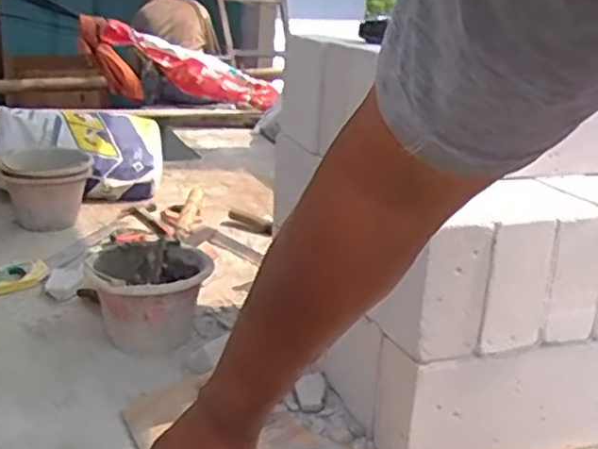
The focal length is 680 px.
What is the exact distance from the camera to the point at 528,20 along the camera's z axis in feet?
0.858

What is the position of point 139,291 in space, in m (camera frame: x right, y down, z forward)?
(-0.296, 0.123, 1.237)

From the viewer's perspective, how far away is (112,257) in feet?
4.588

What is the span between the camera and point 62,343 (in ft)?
4.442

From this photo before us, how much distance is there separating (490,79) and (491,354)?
0.759 metres

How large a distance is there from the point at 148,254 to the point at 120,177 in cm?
85.4

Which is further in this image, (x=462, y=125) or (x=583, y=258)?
(x=583, y=258)

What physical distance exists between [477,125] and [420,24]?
0.178 feet

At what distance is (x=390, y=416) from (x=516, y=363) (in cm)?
20.4

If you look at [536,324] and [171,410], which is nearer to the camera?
[536,324]

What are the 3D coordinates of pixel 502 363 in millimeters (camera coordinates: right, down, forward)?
(296, 203, 1023)

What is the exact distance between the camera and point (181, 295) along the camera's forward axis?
4.210 feet

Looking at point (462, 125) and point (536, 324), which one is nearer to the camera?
point (462, 125)

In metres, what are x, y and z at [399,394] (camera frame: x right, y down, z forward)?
(0.141, 0.241, 0.985)

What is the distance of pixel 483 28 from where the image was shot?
282 mm

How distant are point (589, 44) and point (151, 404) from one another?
99.2 centimetres

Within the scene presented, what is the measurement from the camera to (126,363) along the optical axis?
4.223 feet

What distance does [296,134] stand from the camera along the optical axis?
1.168 metres

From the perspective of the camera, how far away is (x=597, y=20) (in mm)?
242

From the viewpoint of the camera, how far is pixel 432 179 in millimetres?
384

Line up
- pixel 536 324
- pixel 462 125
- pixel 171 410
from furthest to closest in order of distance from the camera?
pixel 171 410
pixel 536 324
pixel 462 125

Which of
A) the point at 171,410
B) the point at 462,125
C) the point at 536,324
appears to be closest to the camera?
the point at 462,125

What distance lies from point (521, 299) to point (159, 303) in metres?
0.643
